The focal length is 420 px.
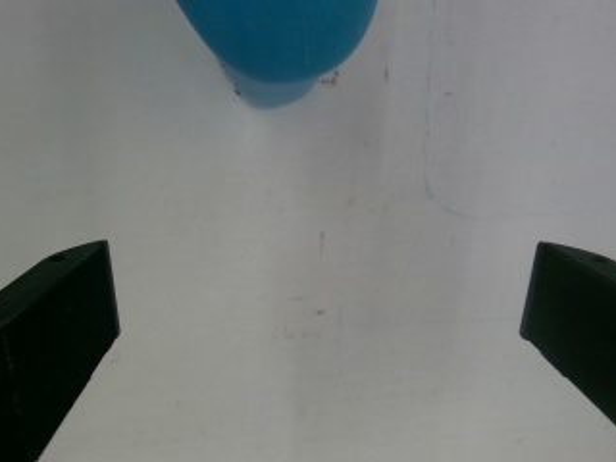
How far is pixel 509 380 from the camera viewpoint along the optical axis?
1.000ft

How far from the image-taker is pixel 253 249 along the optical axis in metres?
0.260

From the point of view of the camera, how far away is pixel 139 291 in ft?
0.845

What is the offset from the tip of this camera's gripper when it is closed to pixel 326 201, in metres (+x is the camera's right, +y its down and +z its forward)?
(0.010, -0.025, 0.146)

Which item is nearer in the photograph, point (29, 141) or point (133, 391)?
point (29, 141)

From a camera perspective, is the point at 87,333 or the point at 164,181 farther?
the point at 164,181

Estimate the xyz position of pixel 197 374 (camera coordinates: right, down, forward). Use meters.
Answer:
(-0.074, 0.096, 0.276)

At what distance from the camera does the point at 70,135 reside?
232 millimetres

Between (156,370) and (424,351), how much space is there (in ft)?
0.594

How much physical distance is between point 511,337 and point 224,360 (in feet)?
0.644

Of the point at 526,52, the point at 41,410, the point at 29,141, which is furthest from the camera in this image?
the point at 526,52

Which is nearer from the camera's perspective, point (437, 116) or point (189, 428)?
point (437, 116)

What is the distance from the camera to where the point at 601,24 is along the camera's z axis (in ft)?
0.830

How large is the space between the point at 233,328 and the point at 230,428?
0.251 ft

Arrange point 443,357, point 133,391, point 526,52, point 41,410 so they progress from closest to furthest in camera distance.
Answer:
point 41,410, point 526,52, point 133,391, point 443,357

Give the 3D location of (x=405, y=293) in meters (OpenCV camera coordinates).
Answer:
(0.063, 0.041, 0.280)

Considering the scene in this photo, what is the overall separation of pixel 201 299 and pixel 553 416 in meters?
0.268

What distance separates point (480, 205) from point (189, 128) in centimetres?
18.5

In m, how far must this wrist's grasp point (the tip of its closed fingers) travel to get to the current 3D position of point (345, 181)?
0.151

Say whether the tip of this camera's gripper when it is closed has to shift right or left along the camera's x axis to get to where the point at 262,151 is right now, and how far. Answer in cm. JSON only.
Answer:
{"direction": "left", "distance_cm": 2.8}

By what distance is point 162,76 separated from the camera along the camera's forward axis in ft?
0.757

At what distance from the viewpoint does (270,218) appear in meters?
0.257

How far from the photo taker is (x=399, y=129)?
25.4 centimetres

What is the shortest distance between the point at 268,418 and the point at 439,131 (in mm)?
221

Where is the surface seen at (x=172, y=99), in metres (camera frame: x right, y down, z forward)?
(-0.078, -0.076, 0.234)

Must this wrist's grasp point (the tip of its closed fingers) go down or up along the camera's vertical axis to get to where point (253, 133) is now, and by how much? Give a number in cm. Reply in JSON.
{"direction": "up", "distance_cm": 6.4}

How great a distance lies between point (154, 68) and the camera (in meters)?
0.229
